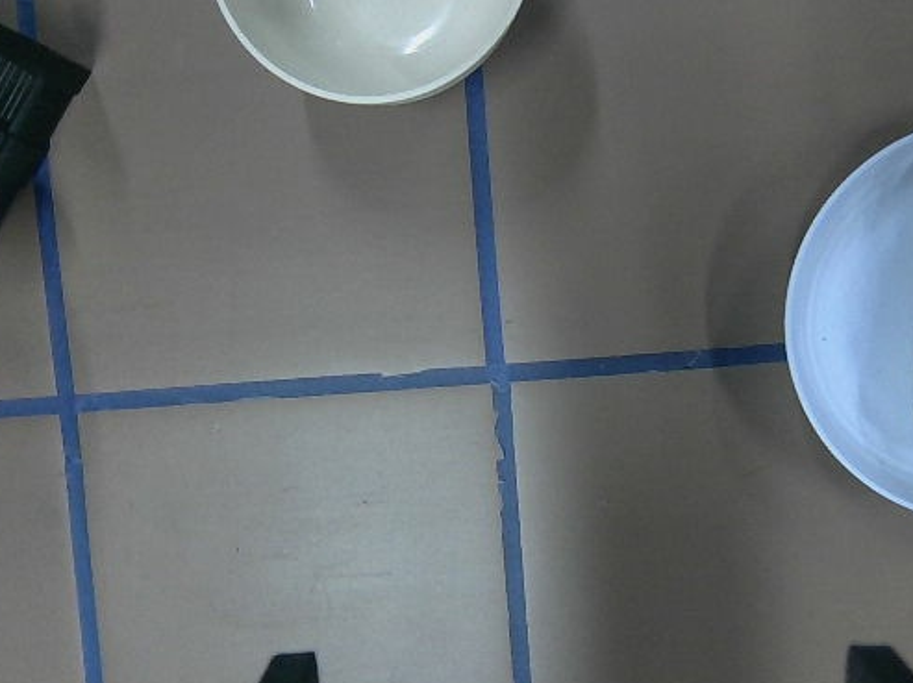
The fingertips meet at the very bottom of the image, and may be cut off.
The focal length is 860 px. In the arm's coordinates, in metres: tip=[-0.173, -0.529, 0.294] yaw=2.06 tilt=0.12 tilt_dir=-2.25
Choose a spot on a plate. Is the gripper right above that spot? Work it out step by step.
Plate: at (862, 280)
Going straight down, the gripper lands at: (565, 461)
Offset right in the image ≈ 0.155 m
Offset up in the image ≈ 0.093 m
Image right, in the arm's axes = (cos(yaw), sin(yaw)) = (cos(2.06), sin(2.06)) = (-0.470, 0.883)
Image up, in the arm's axes = (-sin(yaw), cos(yaw)) = (-0.883, -0.470)
Move = offset right · image right + offset up · image up = 0.155 · (-0.470, 0.883) + 0.093 · (-0.883, -0.470) = (-0.155, 0.093) m
Target = tip + move = (-0.173, -0.529) + (-0.155, 0.093) = (-0.328, -0.436) m
Length of the move = √((-0.155)² + 0.093²) = 0.181 m
Lined up (within 0.02 m)? 0.181 ≥ 0.02, so no
